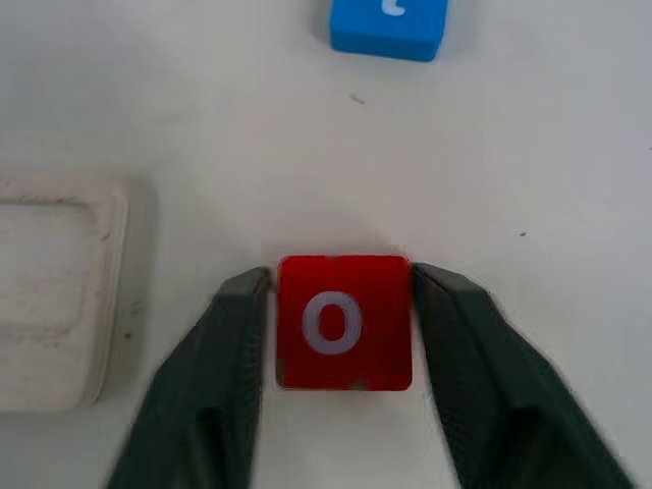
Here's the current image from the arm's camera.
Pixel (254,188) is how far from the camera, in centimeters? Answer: Approx. 11.2 centimeters
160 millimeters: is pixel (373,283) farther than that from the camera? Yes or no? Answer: No
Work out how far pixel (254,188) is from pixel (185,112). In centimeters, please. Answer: Approx. 3.0 centimeters
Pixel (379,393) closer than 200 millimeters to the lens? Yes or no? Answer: Yes
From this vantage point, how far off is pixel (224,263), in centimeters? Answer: Approx. 10.7 centimeters
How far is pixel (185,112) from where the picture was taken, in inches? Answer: Approx. 4.5 inches
